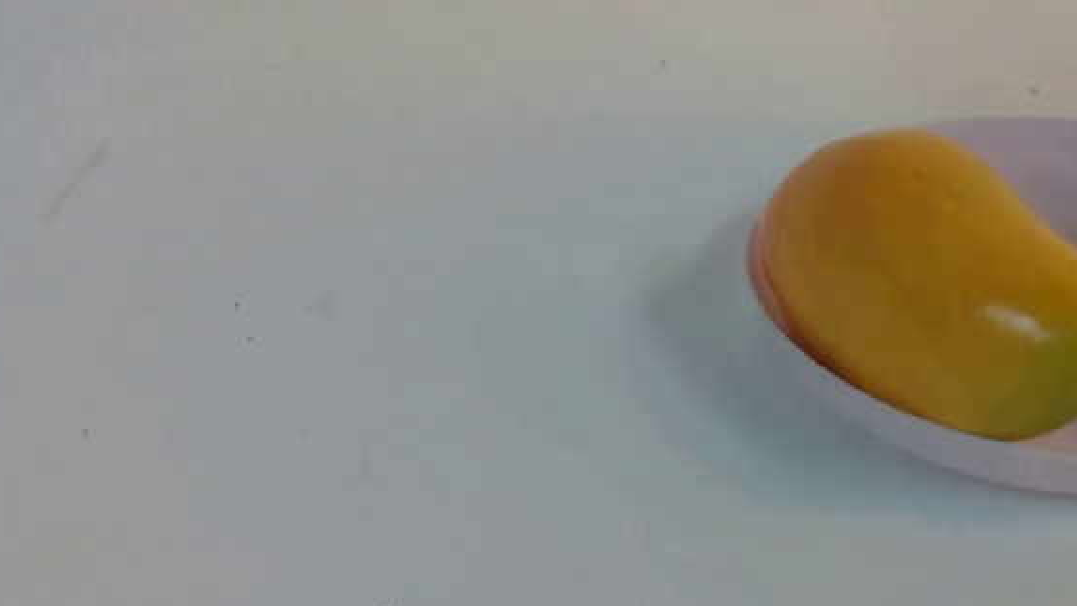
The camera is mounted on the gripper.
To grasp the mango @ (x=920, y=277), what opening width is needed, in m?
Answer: It measures about 0.060 m.
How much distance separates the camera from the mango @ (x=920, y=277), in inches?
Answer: The camera is 11.2 in from the mango @ (x=920, y=277).
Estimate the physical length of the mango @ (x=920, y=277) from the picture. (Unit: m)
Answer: That's around 0.102 m.
